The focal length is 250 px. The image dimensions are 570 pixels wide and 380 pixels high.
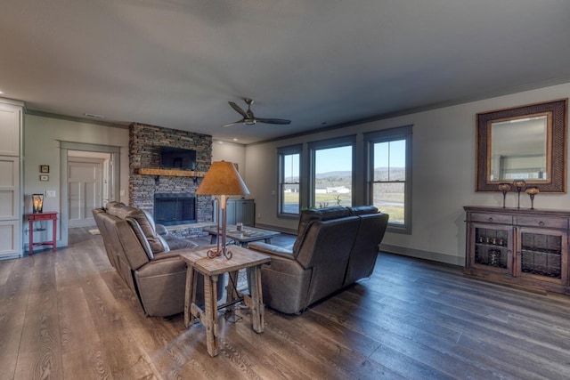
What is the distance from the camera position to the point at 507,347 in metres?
2.06

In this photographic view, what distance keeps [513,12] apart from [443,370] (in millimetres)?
2867

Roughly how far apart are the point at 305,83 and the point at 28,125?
537 cm

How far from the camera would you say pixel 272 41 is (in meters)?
2.53

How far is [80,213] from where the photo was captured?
814cm

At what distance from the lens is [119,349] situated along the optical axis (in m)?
1.98

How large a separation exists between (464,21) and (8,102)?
21.3 ft

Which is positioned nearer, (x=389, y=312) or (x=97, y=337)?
(x=97, y=337)

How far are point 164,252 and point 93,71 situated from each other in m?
2.51

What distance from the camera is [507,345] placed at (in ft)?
6.84

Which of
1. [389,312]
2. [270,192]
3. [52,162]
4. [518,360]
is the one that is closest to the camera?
[518,360]

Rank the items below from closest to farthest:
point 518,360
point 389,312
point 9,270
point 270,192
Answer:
point 518,360 < point 389,312 < point 9,270 < point 270,192

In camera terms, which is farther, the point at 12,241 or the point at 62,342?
the point at 12,241

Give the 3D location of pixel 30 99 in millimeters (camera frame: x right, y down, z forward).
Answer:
(-4222, -1508, 4230)

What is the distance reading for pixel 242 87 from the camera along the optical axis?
3.71m

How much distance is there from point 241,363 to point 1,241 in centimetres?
504

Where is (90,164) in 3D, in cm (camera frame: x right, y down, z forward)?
(-643, -85, 841)

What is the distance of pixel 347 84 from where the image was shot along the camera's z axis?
3.58 m

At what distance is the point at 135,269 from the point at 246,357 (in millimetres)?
1273

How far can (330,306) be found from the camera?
9.02 feet

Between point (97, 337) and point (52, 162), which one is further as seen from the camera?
point (52, 162)

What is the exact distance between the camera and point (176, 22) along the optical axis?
2.25 meters

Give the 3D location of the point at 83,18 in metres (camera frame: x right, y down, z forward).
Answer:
(-1.74, -1.48, 2.20)
